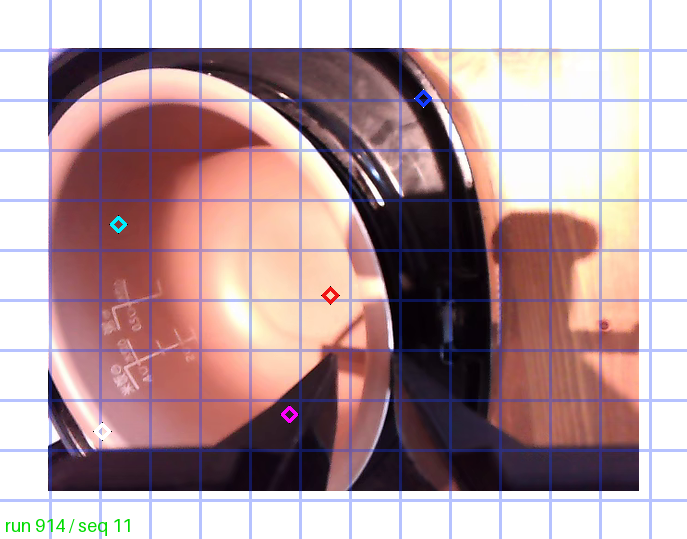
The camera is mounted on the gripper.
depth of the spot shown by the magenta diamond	0.092 m.
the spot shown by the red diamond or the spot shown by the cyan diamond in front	The spot shown by the cyan diamond.
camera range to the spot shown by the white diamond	0.177 m.
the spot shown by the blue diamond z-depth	0.116 m.
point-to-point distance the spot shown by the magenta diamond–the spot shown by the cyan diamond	0.149 m.
